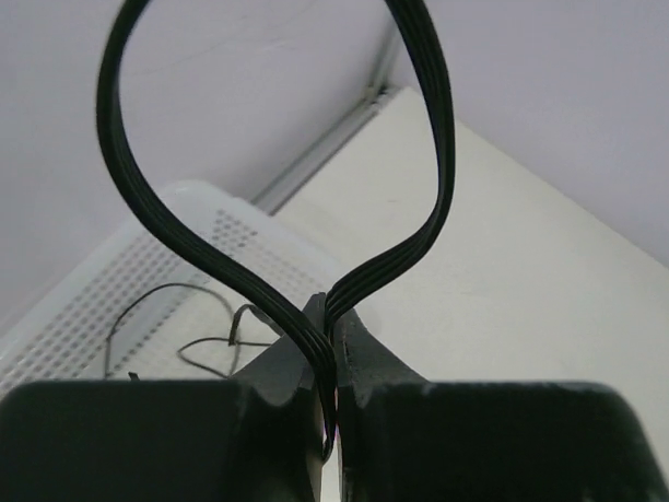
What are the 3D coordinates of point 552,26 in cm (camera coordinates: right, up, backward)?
(27.3, 28.1, -53.1)

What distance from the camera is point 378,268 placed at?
107 mm

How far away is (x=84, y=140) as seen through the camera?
0.30 metres

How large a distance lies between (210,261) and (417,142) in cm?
62.9

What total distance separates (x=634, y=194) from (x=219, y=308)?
1.975ft

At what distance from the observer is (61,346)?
389 mm

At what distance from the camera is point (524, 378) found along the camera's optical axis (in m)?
0.52

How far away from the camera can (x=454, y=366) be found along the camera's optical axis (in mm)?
511

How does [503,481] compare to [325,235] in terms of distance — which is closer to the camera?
[503,481]

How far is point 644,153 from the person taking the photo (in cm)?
56.3

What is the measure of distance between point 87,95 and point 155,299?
0.822 feet

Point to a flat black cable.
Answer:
(148,219)

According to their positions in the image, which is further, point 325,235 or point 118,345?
point 325,235

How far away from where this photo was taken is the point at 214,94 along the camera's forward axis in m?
0.40

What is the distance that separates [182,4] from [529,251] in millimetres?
533

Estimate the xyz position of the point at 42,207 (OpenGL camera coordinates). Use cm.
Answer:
(-22.3, 3.3, -31.1)

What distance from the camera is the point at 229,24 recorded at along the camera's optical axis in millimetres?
348
